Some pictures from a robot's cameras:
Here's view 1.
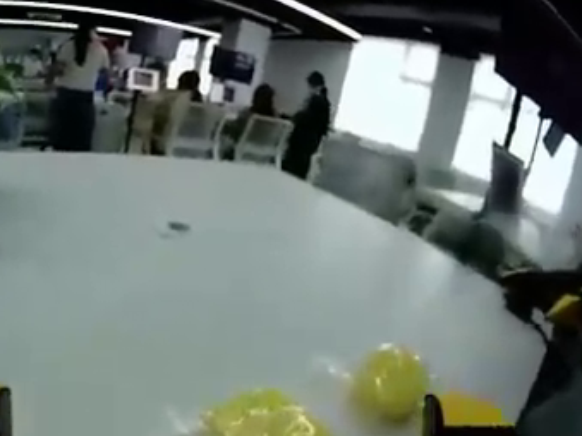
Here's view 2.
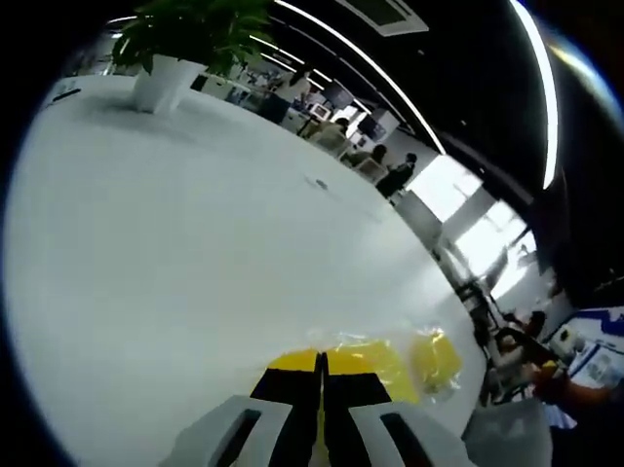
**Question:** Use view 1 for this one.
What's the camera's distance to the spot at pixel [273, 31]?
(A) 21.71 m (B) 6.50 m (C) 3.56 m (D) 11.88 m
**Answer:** B

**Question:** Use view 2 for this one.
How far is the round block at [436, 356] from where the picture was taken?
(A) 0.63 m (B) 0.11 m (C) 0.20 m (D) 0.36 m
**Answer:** C

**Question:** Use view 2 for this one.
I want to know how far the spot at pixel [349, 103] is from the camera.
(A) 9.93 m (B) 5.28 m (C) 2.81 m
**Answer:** C

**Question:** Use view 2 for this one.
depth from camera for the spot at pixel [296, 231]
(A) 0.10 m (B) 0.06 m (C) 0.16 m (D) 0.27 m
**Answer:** D

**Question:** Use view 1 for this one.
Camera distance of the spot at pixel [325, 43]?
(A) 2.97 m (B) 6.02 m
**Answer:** B

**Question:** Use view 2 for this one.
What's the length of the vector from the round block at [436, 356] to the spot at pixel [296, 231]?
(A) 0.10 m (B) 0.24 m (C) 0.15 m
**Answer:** B

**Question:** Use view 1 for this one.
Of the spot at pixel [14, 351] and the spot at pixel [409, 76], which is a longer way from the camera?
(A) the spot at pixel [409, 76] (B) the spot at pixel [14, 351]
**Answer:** A

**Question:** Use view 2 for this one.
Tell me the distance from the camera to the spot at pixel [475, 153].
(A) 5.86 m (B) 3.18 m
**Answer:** B

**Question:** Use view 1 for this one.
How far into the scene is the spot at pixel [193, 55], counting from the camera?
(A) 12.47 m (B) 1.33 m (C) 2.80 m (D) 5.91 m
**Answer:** D

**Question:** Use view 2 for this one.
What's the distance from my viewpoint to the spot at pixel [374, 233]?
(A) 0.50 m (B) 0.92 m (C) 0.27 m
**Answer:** A

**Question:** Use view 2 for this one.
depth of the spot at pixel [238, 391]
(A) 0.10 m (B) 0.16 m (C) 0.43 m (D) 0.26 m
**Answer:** A

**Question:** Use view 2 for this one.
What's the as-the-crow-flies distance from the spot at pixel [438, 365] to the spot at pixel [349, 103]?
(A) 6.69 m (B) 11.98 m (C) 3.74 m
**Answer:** C

